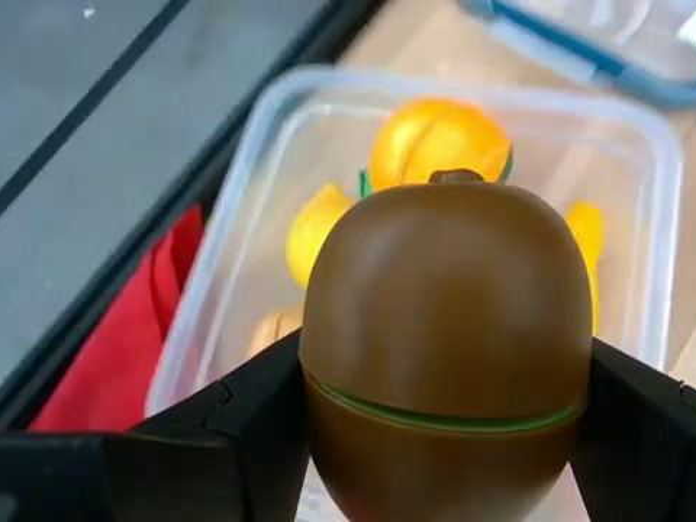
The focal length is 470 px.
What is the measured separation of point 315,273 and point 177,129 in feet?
4.72

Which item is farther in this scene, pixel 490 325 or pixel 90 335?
pixel 90 335

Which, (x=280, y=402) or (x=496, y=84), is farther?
(x=496, y=84)

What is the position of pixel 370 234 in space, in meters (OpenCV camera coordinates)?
(0.003, -0.004, 0.068)

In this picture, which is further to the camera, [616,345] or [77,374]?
[77,374]

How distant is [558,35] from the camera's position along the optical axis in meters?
0.25

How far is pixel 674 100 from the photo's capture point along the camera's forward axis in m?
0.23

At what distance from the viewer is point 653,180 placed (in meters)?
0.16

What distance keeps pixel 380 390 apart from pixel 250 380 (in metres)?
0.02

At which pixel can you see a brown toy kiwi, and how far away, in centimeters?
(445, 337), 6.2 centimeters

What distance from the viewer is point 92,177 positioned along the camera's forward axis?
55.09 inches

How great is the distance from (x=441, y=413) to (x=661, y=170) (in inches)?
5.76

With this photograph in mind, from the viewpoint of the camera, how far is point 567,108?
0.601 feet

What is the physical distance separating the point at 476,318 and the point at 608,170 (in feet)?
0.69

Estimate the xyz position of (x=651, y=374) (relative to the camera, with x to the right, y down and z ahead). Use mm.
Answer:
(51, 19, 74)

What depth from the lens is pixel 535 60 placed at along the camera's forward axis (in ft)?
0.85

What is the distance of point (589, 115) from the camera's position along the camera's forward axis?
0.18 meters

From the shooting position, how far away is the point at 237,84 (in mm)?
1384
